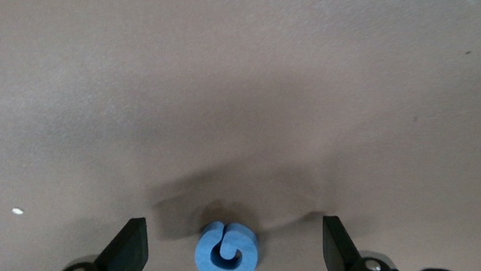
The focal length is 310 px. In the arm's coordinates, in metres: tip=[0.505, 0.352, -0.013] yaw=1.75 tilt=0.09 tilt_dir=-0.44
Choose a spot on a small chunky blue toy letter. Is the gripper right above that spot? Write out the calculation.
Small chunky blue toy letter: pixel (227, 249)
Where the gripper would land: (234, 223)
Gap right in the image ≈ -0.003 m
Gap up in the image ≈ -0.004 m
Image right, in the arm's axes = (cos(yaw), sin(yaw)) = (cos(1.75), sin(1.75)) = (-0.178, 0.984)
Image up, in the arm's axes = (-sin(yaw), cos(yaw)) = (-0.984, -0.178)
Move = gap right × image right + gap up × image up = -0.003 × (-0.178, 0.984) + (-0.004) × (-0.984, -0.178) = (0.004, -0.002) m
New position = tip + move = (0.505, 0.352) + (0.004, -0.002) = (0.509, 0.350) m
Distance to move = √(0.004² + (-0.002)²) = 0.004 m
Lined up (within 0.02 m)? 0.004 < 0.02, so yes
